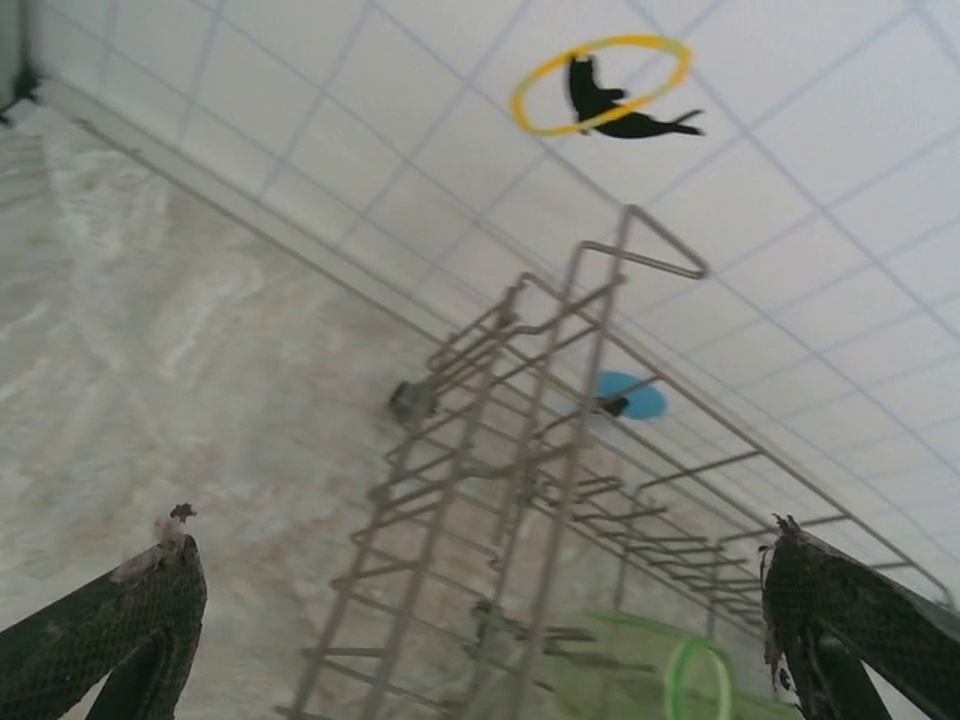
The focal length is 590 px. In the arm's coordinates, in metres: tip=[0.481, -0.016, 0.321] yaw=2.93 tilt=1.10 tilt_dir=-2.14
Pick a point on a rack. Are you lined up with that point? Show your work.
Rack: pixel (498, 468)
Going straight down, the gripper lands at: (166, 649)
Offset right in the picture ≈ 0.215 m
Offset up in the picture ≈ 0.138 m
Picture right, in the arm's axes = (cos(yaw), sin(yaw)) = (cos(2.93), sin(2.93)) = (-0.978, 0.210)
Picture up, in the arm's axes = (-sin(yaw), cos(yaw)) = (-0.210, -0.978)
Move = offset right · picture right + offset up · picture up = 0.215 · (-0.978, 0.210) + 0.138 · (-0.210, -0.978) = (-0.239, -0.090) m
Target = tip + move = (0.481, -0.016) + (-0.239, -0.090) = (0.242, -0.106) m
Distance to move = √((-0.239)² + (-0.090)²) = 0.255 m
Lined up (within 0.02 m)? 0.255 ≥ 0.02, so no
